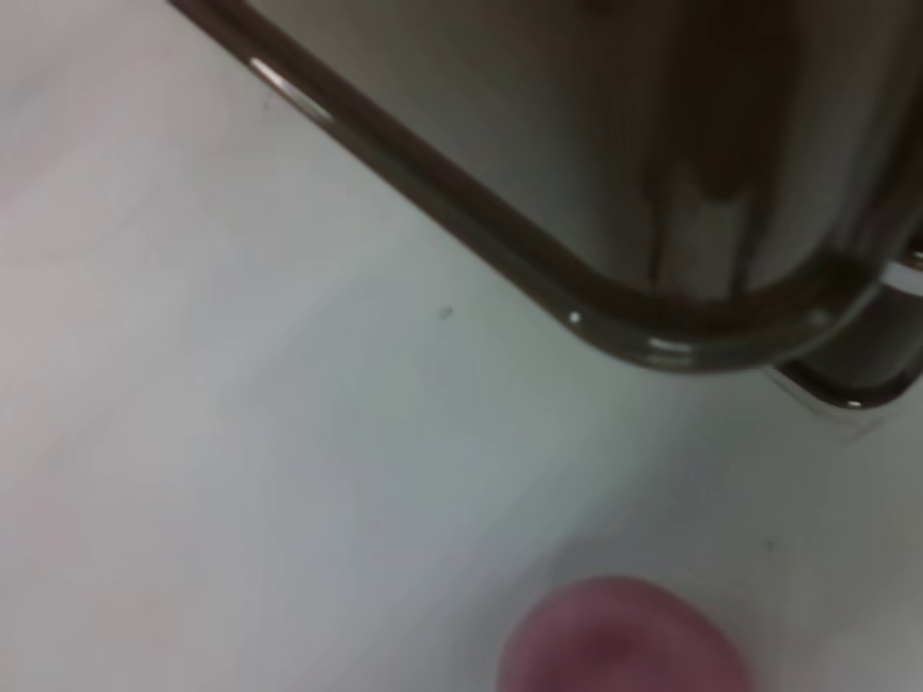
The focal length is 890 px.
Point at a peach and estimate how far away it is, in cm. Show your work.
Pixel: (628, 640)
Edge pixels: (512, 634), (724, 634)
Apparent size = 724 - 512 = 212 px
Physical size ≈ 6.1 cm
Depth = focal length * physical size / apparent size = 890 * 6.1 / 212 = 25.6 cm
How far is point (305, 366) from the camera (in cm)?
31.5
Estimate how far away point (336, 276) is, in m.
0.324
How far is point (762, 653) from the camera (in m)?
0.254
